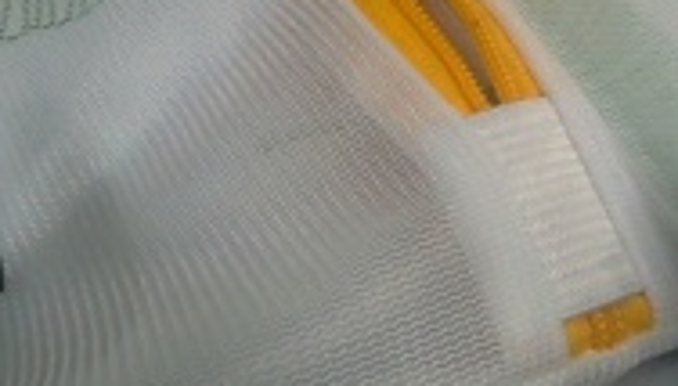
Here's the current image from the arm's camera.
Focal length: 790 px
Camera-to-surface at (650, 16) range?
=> 11.3 centimetres.
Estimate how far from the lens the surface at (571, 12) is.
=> 11.2 centimetres.
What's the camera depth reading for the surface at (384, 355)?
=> 8.0 centimetres.
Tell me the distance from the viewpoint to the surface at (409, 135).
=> 9.8 centimetres.
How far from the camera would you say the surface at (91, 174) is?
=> 9.9 centimetres.
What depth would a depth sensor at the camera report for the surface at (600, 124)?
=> 10.4 centimetres.
